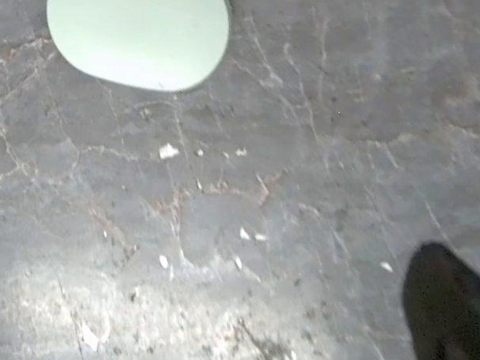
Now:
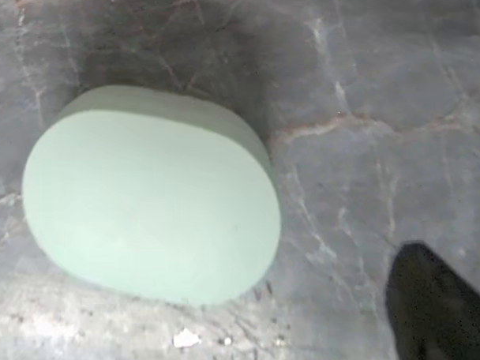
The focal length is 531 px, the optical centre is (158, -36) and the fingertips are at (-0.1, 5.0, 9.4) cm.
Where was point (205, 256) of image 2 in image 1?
[175, 52]
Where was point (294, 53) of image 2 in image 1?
out of view
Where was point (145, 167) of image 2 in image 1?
out of view
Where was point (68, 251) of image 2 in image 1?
[78, 54]
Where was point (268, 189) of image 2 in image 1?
[220, 0]
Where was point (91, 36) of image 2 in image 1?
out of view
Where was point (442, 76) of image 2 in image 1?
out of view
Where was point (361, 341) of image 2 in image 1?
[302, 150]
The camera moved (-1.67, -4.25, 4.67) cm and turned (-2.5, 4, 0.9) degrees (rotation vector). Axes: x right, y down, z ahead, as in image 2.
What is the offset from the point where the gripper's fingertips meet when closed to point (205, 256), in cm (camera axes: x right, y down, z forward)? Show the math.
Same point in image 1: (175, 52)
Lens distortion: small
With the camera's turn undone = (175, 52) rotated by (2.5, -4, -0.9) degrees = (139, 28)
Shift in y = 28 - 256 = -228 px
Pixels from centre = 28 - (-36) = 64 px
Depth = (focal length * move down - pixels from centre * move ahead) / shift = (531 * (-4.25) - 64 * 4.67) / (-228) = (-2256.75 - 298.88) / (-228) = -2555.63 / (-228) = 11.2 cm
Right of the camera ≈ 1.0 cm
Down from the camera ≈ 5.8 cm
From the fingertips = (right, down, depth) - fingertips = (1.0, 5.8, 11.2) - (-0.1, 5.0, 9.4) = (1.1, 0.8, 1.8) cm
Between the fingers? maybe
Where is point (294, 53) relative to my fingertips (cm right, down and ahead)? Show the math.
Same point in image 1: out of view, so can't triangulate
Estimated depth ≈ 13.5 cm
Right of the camera ≈ 3.5 cm
Down from the camera ≈ 2.1 cm
From the fingertips = (right, down, depth) - fingertips = (3.5, 2.1, 13.5) - (-0.1, 5.0, 9.4) = (3.6, -2.9, 4.1) cm
Between the fingers? no
